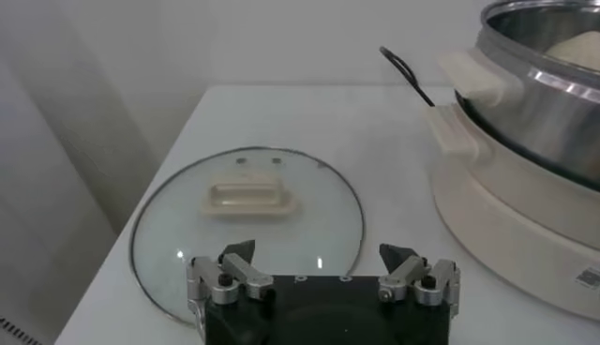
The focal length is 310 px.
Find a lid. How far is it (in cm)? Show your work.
Location: (263, 194)
Edges: (130, 262), (353, 191)
Size in pixels = sqrt((353 - 130)^2 + (262 - 191)^2) = 234 px
True size: about 27.9 cm
Distance = focal length * true size / size in pixels = 310 * 27.9 / 234 = 37.0 cm
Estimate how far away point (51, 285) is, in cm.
58.0
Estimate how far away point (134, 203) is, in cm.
90.0
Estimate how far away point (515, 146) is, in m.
0.26
